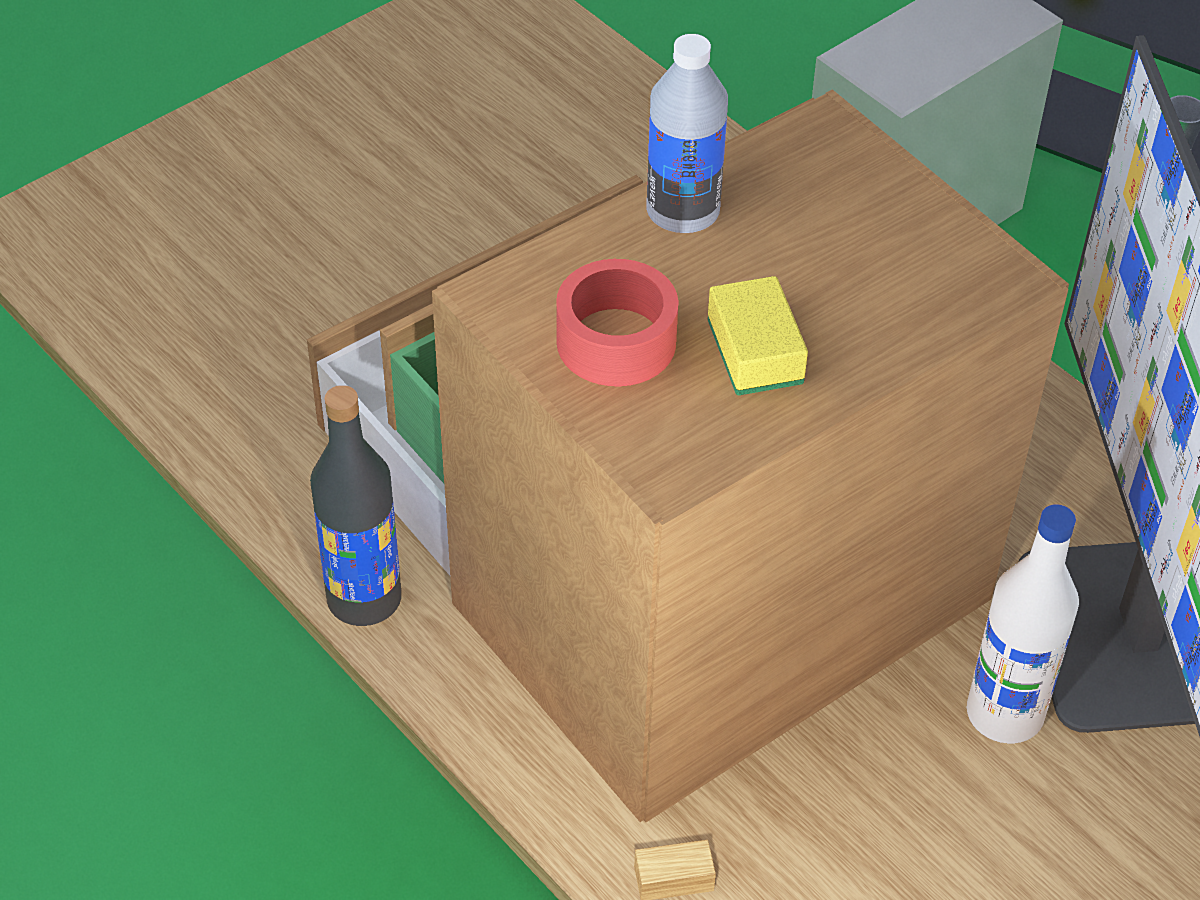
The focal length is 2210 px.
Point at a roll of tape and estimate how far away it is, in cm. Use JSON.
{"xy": [614, 350], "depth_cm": 178.9}
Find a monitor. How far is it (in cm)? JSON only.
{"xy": [1140, 424], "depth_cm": 208.7}
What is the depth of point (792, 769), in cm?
211.0
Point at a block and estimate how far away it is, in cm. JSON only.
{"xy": [674, 870], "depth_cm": 200.1}
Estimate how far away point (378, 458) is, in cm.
208.1
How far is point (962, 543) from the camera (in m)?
2.109
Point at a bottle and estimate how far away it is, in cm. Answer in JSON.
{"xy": [355, 519], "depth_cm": 208.2}
